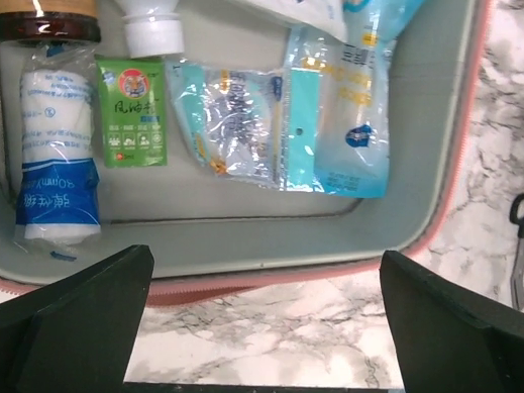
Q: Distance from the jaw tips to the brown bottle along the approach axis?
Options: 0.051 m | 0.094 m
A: 0.094 m
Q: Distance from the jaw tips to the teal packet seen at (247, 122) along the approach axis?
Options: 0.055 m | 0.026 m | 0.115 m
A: 0.115 m
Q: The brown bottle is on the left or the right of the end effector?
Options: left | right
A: left
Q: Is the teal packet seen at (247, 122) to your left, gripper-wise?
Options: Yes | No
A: Yes
